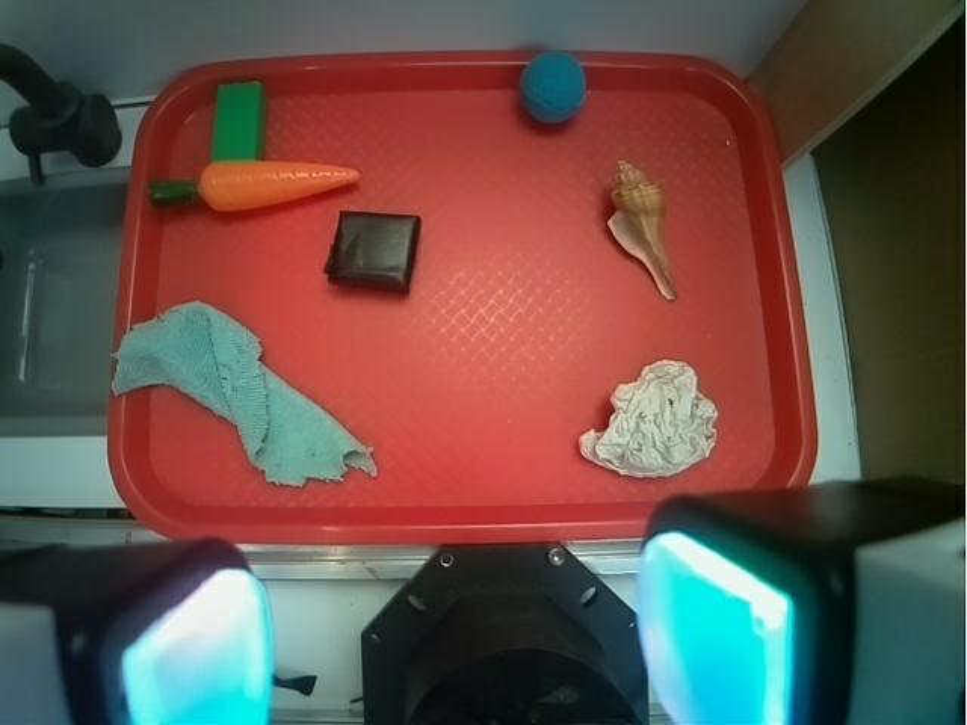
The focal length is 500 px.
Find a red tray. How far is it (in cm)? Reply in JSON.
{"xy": [472, 378], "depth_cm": 30.3}
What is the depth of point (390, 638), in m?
0.259
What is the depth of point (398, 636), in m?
0.257
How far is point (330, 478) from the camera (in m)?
0.289
